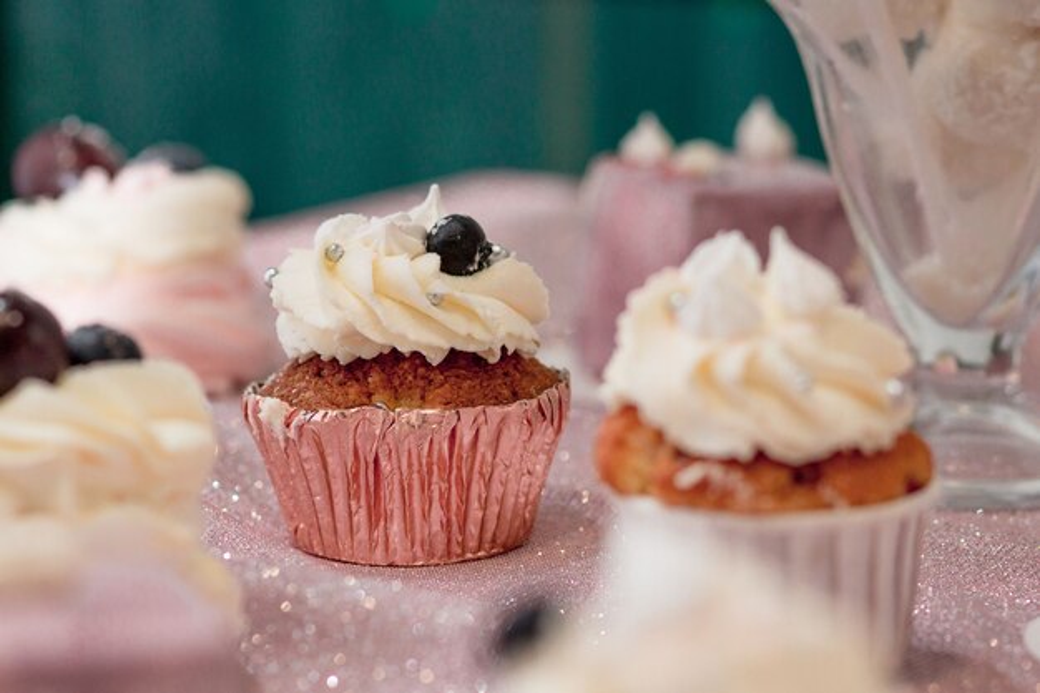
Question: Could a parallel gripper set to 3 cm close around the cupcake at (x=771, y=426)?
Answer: No

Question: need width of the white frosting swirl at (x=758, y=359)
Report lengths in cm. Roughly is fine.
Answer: 5 cm

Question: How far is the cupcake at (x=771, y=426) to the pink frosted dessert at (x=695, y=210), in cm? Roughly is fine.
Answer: 25 cm

